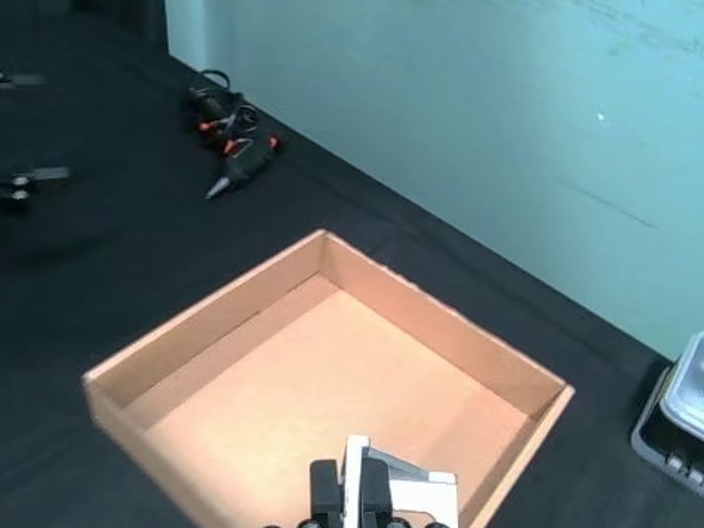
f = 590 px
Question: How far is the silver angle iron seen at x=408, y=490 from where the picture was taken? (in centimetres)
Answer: 15.7 centimeters

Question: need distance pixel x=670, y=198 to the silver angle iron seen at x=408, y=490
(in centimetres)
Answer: 63.1 centimeters

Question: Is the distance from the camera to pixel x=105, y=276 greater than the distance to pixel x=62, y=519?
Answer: Yep

